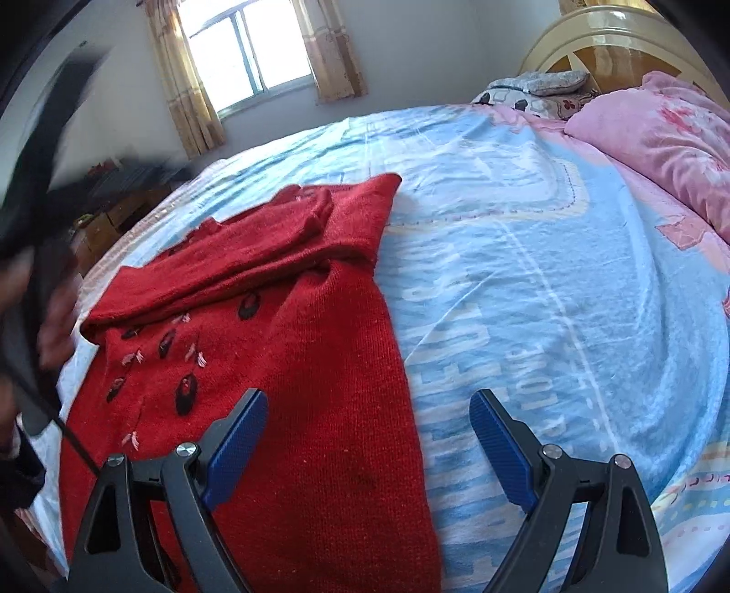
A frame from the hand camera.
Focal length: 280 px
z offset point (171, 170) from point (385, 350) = 166 cm
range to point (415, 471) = 10 cm
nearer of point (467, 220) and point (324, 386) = Point (324, 386)
